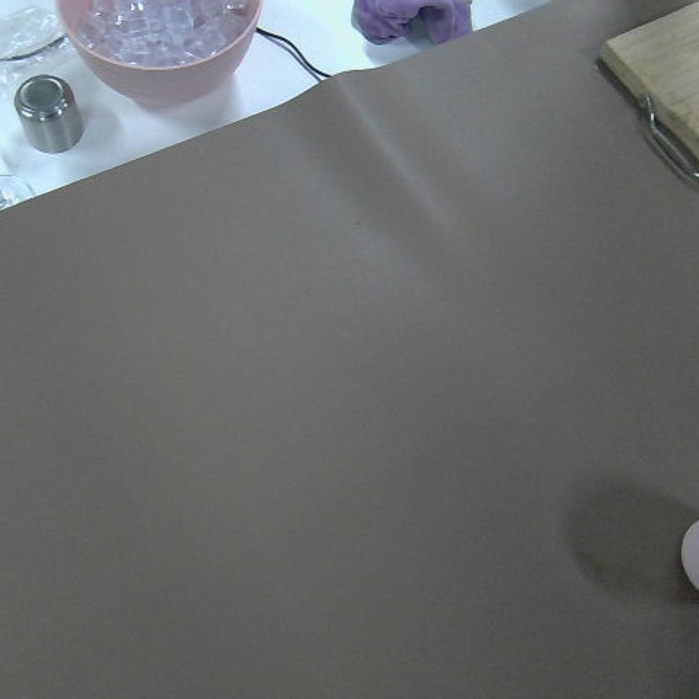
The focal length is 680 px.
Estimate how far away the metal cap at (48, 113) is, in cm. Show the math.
True size ≈ 5.2 cm
Edge pixels: (22, 124), (74, 103)
Size in the image = √((74 − 22)² + (124 − 103)²) = 56 px
Depth = focal length × true size / size in the image = 680 × 5.2 / 56 = 63.1 cm
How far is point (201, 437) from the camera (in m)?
0.478
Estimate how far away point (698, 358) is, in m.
0.511
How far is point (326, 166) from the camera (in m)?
0.569
